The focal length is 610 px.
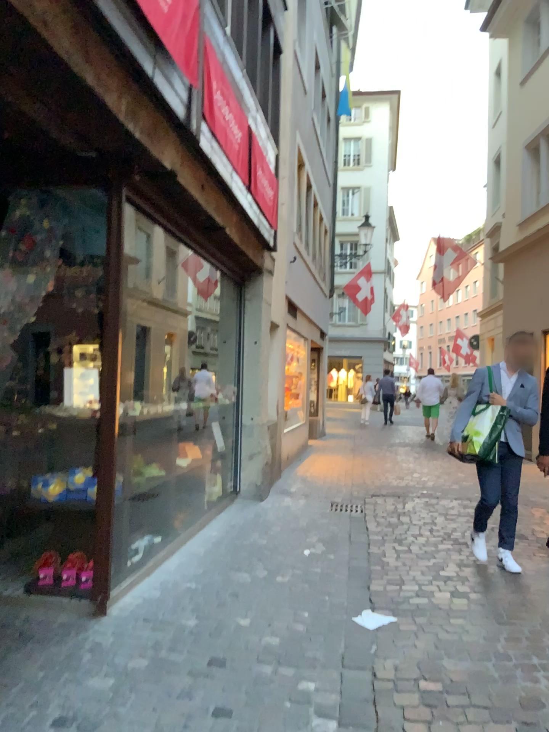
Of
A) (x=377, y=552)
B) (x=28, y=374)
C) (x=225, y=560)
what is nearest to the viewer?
(x=28, y=374)

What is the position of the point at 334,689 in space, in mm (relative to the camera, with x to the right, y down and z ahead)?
(270, 1460, 2703)

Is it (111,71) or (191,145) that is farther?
(191,145)

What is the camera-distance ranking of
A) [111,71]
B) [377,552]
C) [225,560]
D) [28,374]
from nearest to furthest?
[111,71], [28,374], [225,560], [377,552]

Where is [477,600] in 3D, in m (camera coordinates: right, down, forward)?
(1.27, 1.51, 3.81)

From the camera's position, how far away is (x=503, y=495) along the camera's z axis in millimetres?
4492

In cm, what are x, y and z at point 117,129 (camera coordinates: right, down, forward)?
(-77, -114, 304)

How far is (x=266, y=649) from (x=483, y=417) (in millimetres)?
2317

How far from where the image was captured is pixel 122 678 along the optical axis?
8.83 ft

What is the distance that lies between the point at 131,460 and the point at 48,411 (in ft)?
2.98

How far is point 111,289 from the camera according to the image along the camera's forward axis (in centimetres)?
342

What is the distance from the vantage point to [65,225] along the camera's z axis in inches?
156

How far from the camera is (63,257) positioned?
4277 millimetres

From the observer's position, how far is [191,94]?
11.8 feet

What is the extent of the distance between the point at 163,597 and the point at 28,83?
2863mm

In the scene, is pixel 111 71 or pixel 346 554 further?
pixel 346 554

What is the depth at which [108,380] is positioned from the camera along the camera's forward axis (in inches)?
134

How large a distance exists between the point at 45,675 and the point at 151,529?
192cm

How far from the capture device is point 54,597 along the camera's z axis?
3.57 meters

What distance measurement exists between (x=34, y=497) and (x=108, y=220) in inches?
65.4

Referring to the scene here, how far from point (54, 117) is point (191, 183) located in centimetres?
141

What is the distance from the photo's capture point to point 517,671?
285 cm

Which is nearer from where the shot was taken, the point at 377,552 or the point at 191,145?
the point at 191,145
